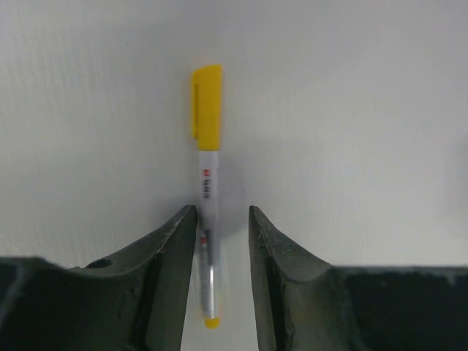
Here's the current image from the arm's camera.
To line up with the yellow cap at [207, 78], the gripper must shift left.
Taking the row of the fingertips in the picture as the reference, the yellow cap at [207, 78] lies above it.
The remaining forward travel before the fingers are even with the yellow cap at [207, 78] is 0.04 meters.
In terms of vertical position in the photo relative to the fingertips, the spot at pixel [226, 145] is further up.
